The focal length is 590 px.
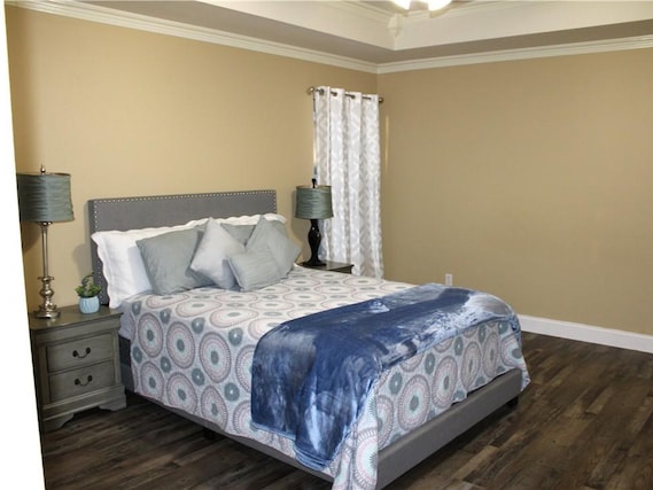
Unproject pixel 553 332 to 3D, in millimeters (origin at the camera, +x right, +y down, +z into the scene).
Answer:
(1974, 758, 5121)

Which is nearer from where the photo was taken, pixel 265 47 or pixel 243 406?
pixel 243 406

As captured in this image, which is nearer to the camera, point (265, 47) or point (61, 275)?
point (61, 275)

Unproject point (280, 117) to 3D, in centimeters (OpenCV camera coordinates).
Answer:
(-39, -109, 512)

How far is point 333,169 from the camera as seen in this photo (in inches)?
217

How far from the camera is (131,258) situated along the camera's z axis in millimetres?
3782

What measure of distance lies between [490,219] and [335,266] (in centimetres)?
154

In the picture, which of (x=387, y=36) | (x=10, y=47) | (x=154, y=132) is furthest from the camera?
(x=387, y=36)

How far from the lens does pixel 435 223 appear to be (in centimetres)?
581

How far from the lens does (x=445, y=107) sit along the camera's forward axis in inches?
220

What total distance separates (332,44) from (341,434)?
3.52 meters

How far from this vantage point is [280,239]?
427cm

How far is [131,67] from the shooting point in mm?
4050

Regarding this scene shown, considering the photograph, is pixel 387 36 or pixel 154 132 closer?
pixel 154 132

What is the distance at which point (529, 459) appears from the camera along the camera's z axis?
3028 mm

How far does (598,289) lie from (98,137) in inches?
158

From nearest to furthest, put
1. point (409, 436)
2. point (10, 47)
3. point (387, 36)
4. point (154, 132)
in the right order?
point (409, 436) → point (10, 47) → point (154, 132) → point (387, 36)

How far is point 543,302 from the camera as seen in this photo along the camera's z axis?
517cm

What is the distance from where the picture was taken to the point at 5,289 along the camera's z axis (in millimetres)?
815

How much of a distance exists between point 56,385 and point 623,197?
425cm

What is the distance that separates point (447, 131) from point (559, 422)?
3041mm

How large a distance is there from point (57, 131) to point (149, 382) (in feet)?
5.41

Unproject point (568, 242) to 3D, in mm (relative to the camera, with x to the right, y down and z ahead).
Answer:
(2045, -19, 4975)
